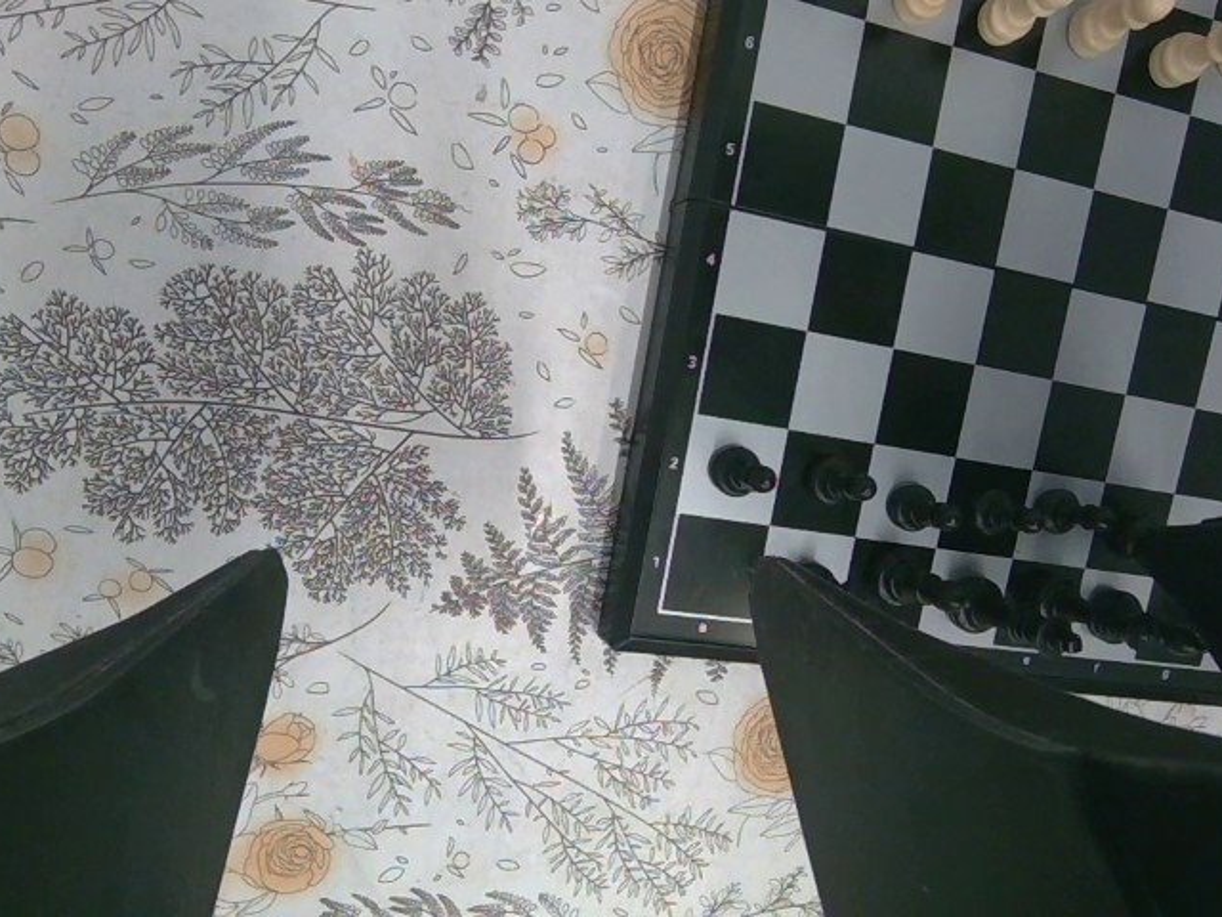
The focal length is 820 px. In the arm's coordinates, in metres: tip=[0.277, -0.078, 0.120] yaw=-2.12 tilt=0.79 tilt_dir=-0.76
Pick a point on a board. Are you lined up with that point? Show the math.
Board: at (997, 281)
Where the gripper would land, going straight down: (450, 490)
Gap right in the picture ≈ 0.179 m
Gap up in the picture ≈ 0.067 m
Picture right, in the arm's axes = (cos(yaw), sin(yaw)) = (cos(-2.12), sin(-2.12)) = (-0.522, -0.853)
Picture up, in the arm's axes = (-sin(yaw), cos(yaw)) = (0.853, -0.522)
Move = gap right * picture right + gap up * picture up = 0.179 * (-0.522, -0.853) + 0.067 * (0.853, -0.522) = (-0.036, -0.188) m
New position = tip + move = (0.277, -0.078) + (-0.036, -0.188) = (0.241, -0.266) m
Distance to move = sqrt((-0.036)^2 + (-0.188)^2) = 0.191 m
Lined up (within 0.02 m)? 0.191 >= 0.02, so no
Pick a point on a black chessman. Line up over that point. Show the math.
Black chessman: at (919, 514)
Where the gripper would land, going straight down: (450, 490)
Gap right in the picture ≈ 0.150 m
Gap up in the picture ≈ -0.009 m
Picture right, in the arm's axes = (cos(yaw), sin(yaw)) = (cos(-2.12), sin(-2.12)) = (-0.522, -0.853)
Picture up, in the arm's axes = (-sin(yaw), cos(yaw)) = (0.853, -0.522)
Move = gap right * picture right + gap up * picture up = 0.150 * (-0.522, -0.853) + (-0.009) * (0.853, -0.522) = (-0.086, -0.123) m
New position = tip + move = (0.277, -0.078) + (-0.086, -0.123) = (0.191, -0.201) m
Distance to move = sqrt((-0.086)^2 + (-0.123)^2) = 0.150 m
Lined up to begin with (within 0.02 m)? 0.150 >= 0.02, so no
